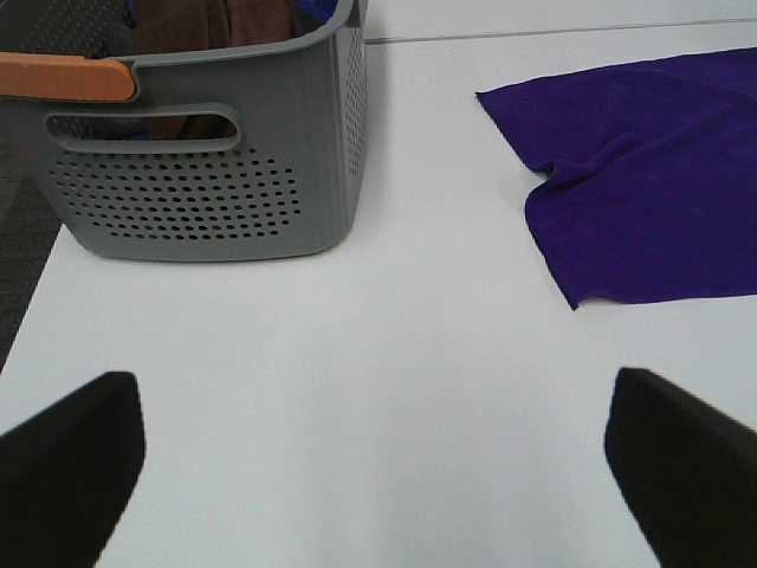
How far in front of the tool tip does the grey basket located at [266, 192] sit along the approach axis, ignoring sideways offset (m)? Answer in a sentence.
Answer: In the gripper's forward direction, the gap from the tips to the grey basket located at [266, 192] measures 0.277 meters.
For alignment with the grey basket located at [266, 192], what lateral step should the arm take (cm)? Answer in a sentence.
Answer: The off-center distance of the grey basket located at [266, 192] from the gripper centerline is 6.9 centimeters left.
